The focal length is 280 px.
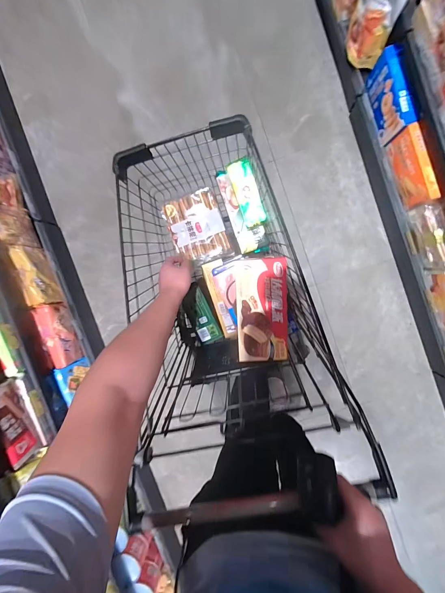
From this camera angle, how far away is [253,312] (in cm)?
63.8

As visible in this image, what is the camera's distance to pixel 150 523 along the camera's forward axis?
0.484m

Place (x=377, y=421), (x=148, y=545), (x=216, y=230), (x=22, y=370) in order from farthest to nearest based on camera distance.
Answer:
(x=377, y=421) → (x=148, y=545) → (x=22, y=370) → (x=216, y=230)

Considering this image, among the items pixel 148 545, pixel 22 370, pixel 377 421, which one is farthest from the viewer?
pixel 377 421

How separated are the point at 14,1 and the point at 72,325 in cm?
148.4

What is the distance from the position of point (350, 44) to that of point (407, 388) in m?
1.394

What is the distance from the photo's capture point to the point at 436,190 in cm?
90.0

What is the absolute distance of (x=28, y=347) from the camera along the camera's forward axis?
101.0 centimetres

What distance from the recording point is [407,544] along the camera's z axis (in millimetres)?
1279

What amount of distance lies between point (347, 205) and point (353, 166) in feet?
0.539

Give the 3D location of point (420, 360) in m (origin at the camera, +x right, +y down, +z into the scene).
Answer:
(0.866, 0.282, 1.211)

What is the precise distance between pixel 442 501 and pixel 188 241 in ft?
5.402

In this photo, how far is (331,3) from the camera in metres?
1.008

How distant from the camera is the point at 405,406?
126.9 cm

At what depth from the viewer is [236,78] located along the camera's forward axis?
1.205 metres

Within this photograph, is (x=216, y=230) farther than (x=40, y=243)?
No

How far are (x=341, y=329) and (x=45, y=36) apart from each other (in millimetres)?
1865

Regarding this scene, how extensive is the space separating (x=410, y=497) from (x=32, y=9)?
2.855m

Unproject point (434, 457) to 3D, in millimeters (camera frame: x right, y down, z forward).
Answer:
(981, 745, 1277)

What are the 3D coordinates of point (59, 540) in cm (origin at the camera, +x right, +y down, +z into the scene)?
(-11.8, 17.8, 20.1)

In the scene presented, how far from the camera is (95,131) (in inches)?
49.81

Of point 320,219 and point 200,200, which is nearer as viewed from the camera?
point 200,200

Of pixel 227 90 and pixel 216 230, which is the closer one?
pixel 216 230
